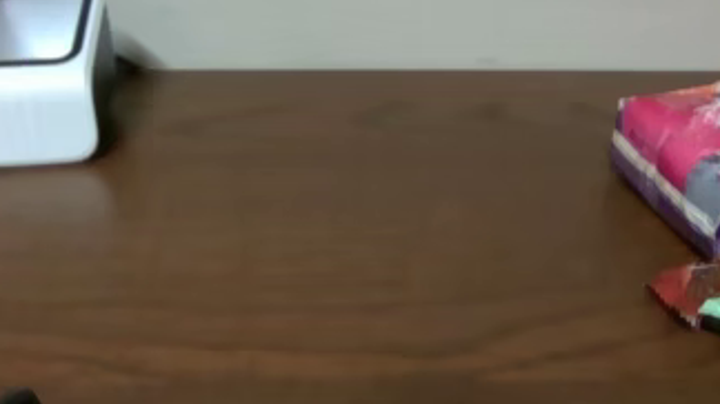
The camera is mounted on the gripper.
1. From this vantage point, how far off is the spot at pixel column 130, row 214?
44.0 cm
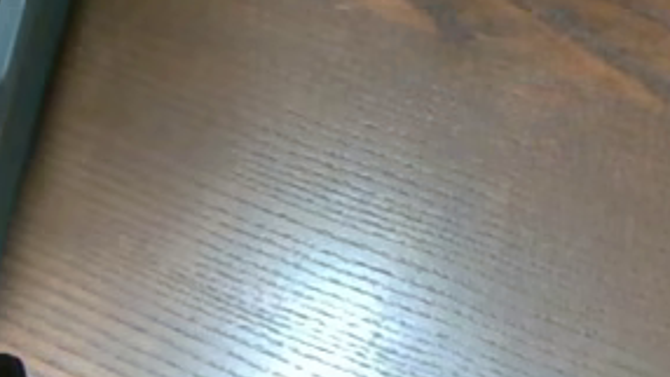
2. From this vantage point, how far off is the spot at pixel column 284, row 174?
25.8 cm
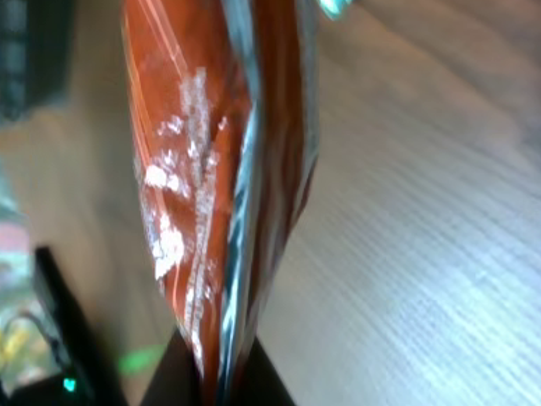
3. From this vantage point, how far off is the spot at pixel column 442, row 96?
15.1 cm
